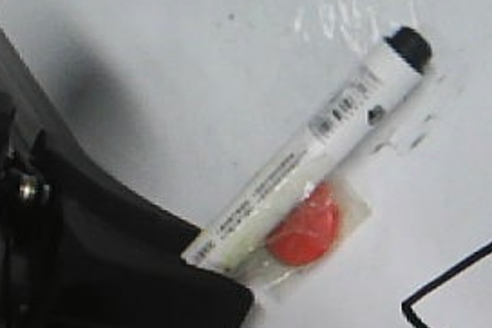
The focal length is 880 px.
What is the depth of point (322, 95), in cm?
29.1
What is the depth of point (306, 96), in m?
0.29
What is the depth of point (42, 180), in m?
0.26
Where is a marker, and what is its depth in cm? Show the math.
Position in the image: (389, 73)
Opposite edges: (207, 268), (422, 37)
Apparent size = √((422 - 207)² + (268 - 37)²) = 316 px
Actual size ≈ 9.7 cm
Depth = focal length × actual size / apparent size = 880 × 9.7 / 316 = 27.0 cm
